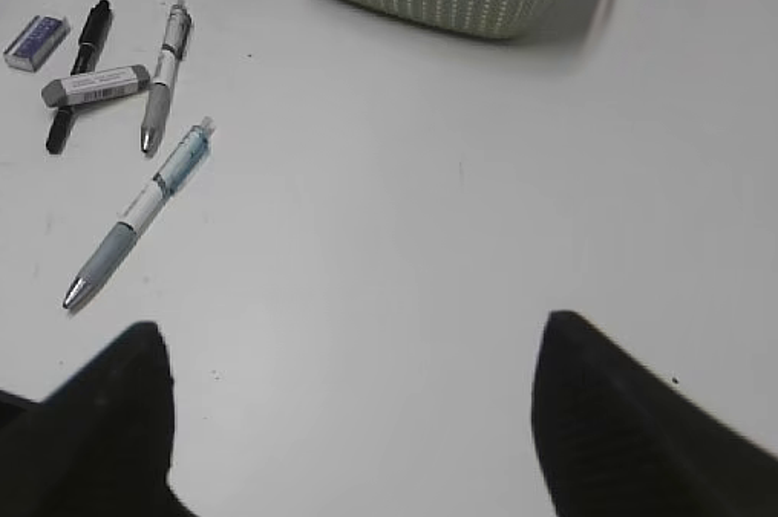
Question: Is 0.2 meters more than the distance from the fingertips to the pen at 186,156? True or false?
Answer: False

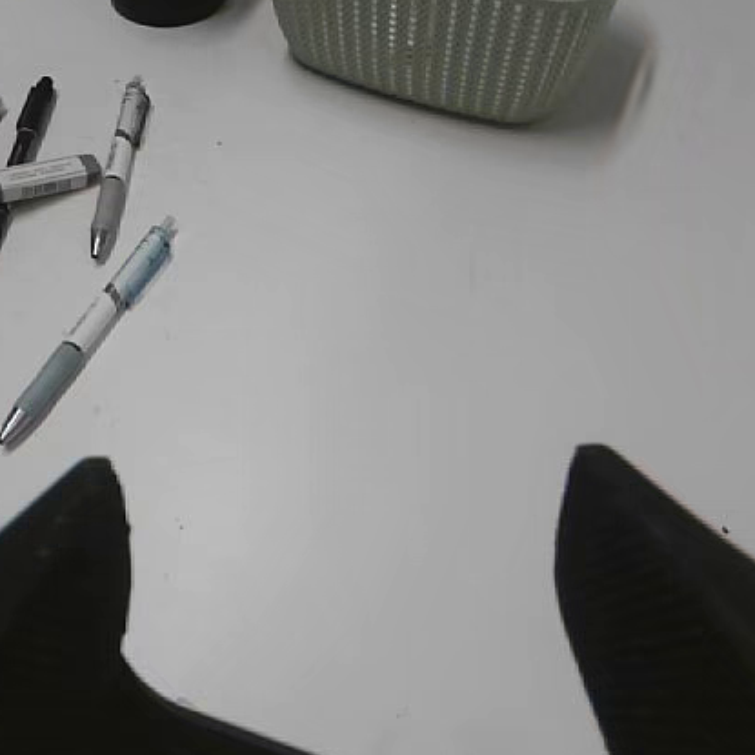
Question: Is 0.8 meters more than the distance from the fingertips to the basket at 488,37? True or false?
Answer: True

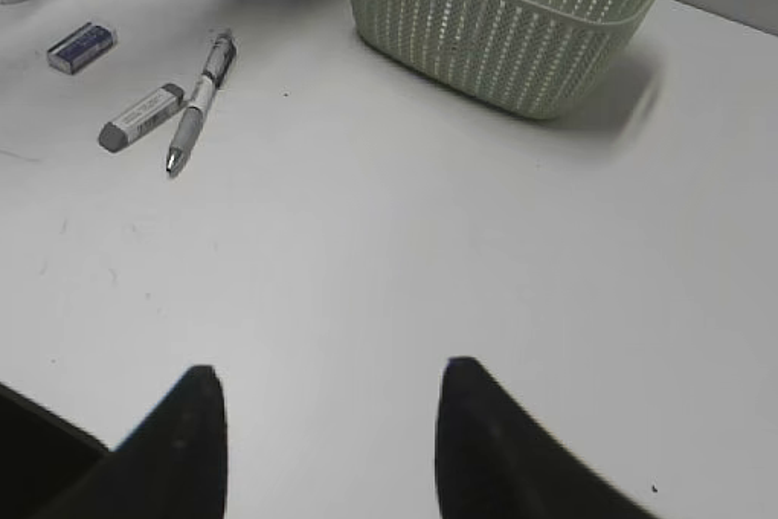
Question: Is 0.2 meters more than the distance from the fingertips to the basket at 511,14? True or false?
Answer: False

